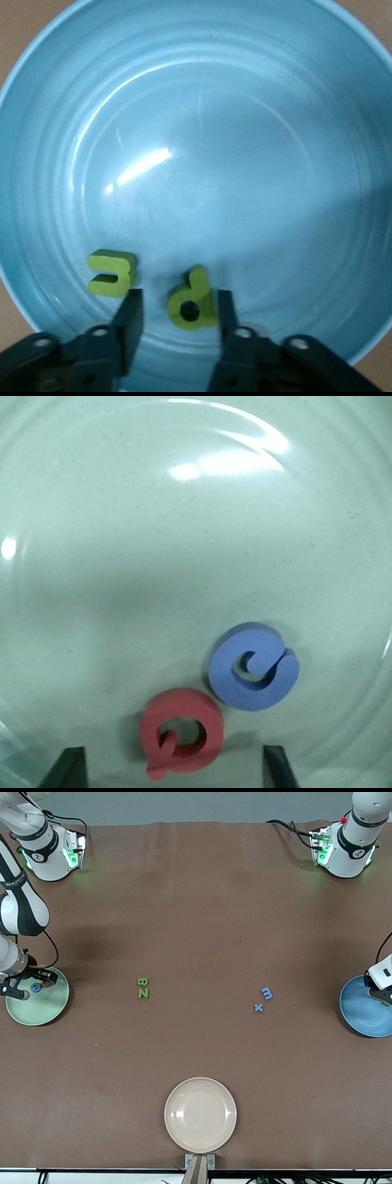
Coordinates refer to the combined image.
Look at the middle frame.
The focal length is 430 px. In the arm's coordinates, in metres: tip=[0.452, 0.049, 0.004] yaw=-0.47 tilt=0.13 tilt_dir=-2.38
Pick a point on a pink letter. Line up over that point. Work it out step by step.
Pink letter: pixel (183, 734)
Going straight down, the gripper lands at: (173, 763)
Gap right in the picture ≈ 0.004 m
Gap up in the picture ≈ 0.009 m
Picture right, in the arm's axes = (cos(yaw), sin(yaw)) = (cos(-0.47), sin(-0.47)) = (0.892, -0.453)
Picture up, in the arm's axes = (-sin(yaw), cos(yaw)) = (0.453, 0.892)
Move = gap right × picture right + gap up × picture up = 0.004 × (0.892, -0.453) + 0.009 × (0.453, 0.892) = (0.008, 0.006) m
New position = tip + move = (0.452, 0.049) + (0.008, 0.006) = (0.460, 0.055) m
Length of the move = √(0.008² + 0.006²) = 0.010 m
Lined up already (within 0.02 m)? 0.010 < 0.02, so yes
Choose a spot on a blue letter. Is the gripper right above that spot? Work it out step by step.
Blue letter: pixel (253, 665)
Going straight down, the gripper lands at: (173, 763)
Gap right in the picture ≈ 0.029 m
Gap up in the picture ≈ 0.040 m
Picture right, in the arm's axes = (cos(yaw), sin(yaw)) = (cos(-0.47), sin(-0.47)) = (0.892, -0.453)
Picture up, in the arm's axes = (-sin(yaw), cos(yaw)) = (0.453, 0.892)
Move = gap right × picture right + gap up × picture up = 0.029 × (0.892, -0.453) + 0.040 × (0.453, 0.892) = (0.044, 0.023) m
New position = tip + move = (0.452, 0.049) + (0.044, 0.023) = (0.496, 0.072) m
Length of the move = √(0.044² + 0.023²) = 0.050 m
Lined up (within 0.02 m)? 0.050 ≥ 0.02, so no
